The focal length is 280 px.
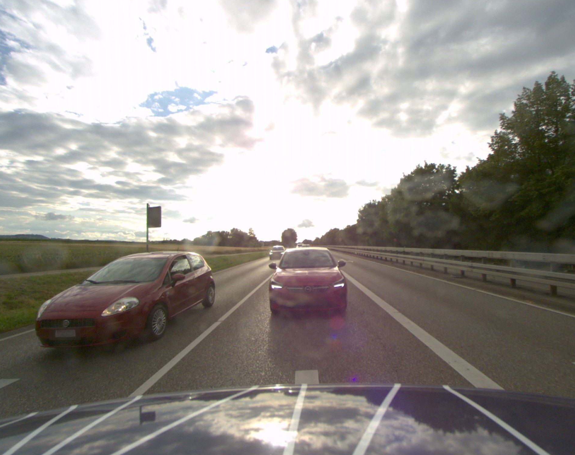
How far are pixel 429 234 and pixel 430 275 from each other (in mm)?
31054

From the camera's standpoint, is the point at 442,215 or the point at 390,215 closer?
the point at 442,215

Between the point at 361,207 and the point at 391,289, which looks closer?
the point at 391,289

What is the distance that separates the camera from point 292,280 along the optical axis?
19.2ft

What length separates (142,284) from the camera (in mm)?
6165

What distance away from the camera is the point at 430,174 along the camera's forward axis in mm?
40262

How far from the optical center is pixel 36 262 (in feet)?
53.9

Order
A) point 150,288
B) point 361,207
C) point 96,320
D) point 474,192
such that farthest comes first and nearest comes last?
point 361,207 → point 474,192 → point 150,288 → point 96,320

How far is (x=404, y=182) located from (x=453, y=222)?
1033cm

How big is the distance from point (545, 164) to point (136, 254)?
34408mm

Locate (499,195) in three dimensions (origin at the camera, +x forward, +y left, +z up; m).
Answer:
(22.00, -17.63, 2.65)

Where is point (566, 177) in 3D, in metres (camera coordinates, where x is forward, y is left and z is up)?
(15.54, -16.58, 2.94)

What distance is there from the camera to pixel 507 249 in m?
24.0

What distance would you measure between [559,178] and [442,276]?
40.5 feet

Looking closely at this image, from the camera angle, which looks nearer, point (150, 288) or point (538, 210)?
point (150, 288)

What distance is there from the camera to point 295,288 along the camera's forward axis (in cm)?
552

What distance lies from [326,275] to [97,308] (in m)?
4.17

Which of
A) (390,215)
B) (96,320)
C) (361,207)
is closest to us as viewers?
(96,320)

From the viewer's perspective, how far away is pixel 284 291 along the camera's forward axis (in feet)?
18.0

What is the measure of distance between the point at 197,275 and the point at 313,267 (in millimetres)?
3012

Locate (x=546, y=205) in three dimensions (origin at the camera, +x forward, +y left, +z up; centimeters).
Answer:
(1745, -1734, 146)

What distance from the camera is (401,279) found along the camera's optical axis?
11491mm

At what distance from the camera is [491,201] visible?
74.4ft
